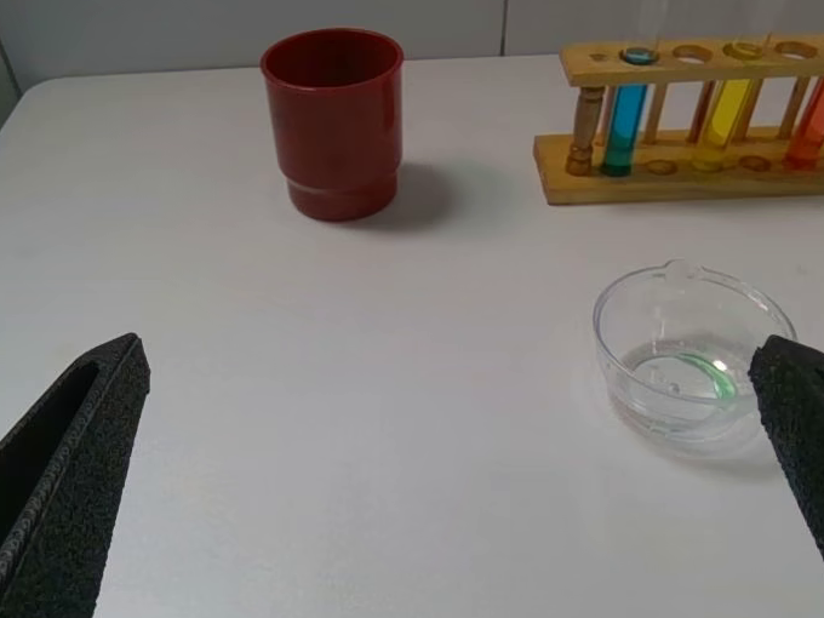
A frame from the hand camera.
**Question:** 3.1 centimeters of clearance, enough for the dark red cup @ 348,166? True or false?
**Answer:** False

